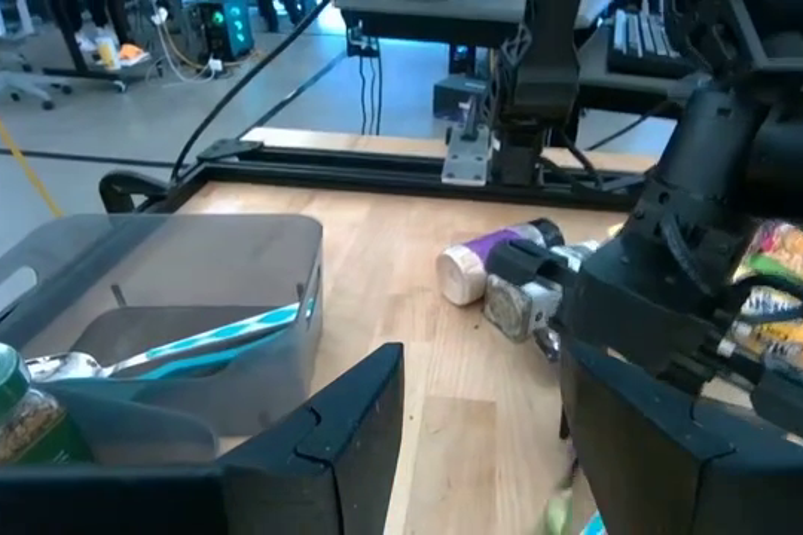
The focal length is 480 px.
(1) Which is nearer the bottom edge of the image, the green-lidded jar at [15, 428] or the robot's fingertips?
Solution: the green-lidded jar at [15, 428]
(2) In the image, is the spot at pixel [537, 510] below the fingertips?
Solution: yes
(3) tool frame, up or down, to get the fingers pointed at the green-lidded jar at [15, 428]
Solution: down
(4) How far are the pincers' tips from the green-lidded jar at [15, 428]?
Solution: 20.6 cm
